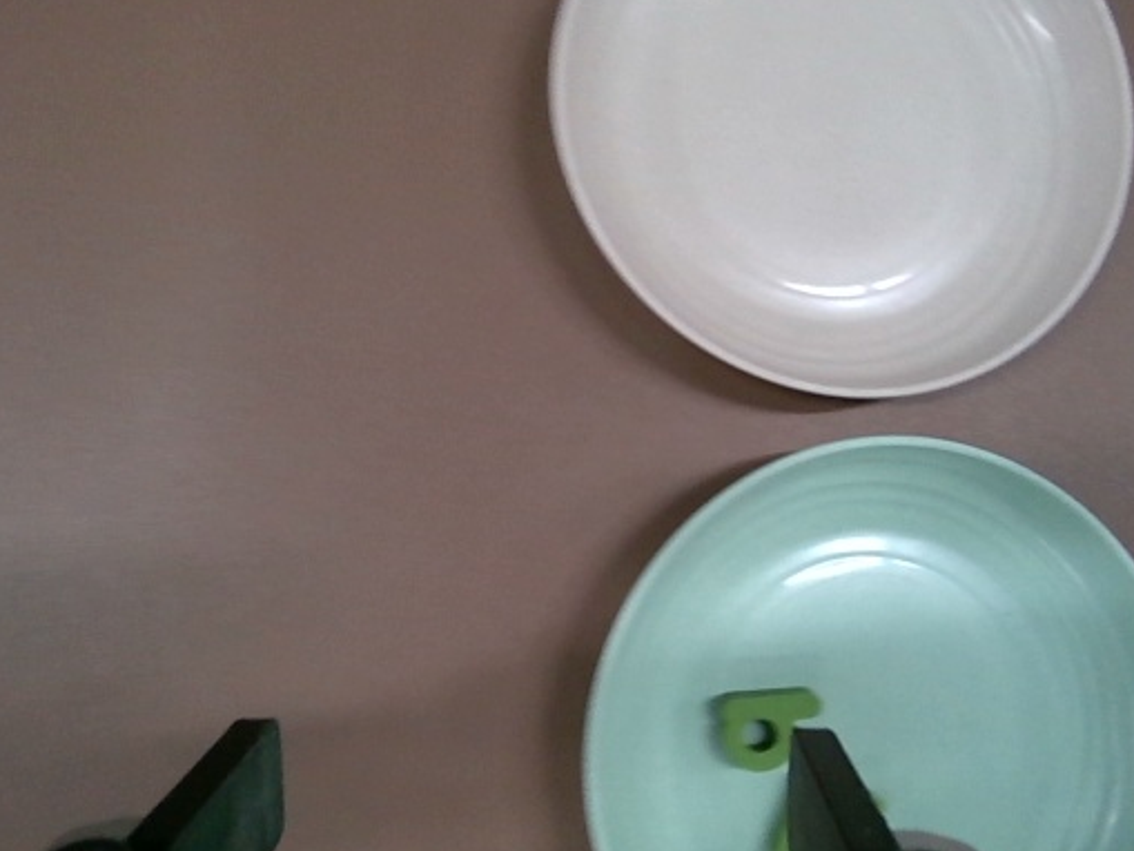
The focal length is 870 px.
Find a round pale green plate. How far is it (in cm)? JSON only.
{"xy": [981, 642], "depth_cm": 29.4}
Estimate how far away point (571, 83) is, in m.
0.28
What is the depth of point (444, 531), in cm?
28.4
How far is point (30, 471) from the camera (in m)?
0.27
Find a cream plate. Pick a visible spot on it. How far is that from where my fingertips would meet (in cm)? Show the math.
Where the fingertips would meet: pixel (536, 768), depth: about 16.4 cm
Cream plate: pixel (843, 114), depth: about 30.6 cm
Forward = object depth - fingertip depth = 30.6 - 16.4 = 14.2 cm
Right of the fingertips: about 10.0 cm
Down from the fingertips: about -17.9 cm
Straight-line distance = sqrt(forward^2 + right^2 + down^2) = sqrt(14.2^2 + 10.0^2 + (-17.9)^2) = 24.9 cm
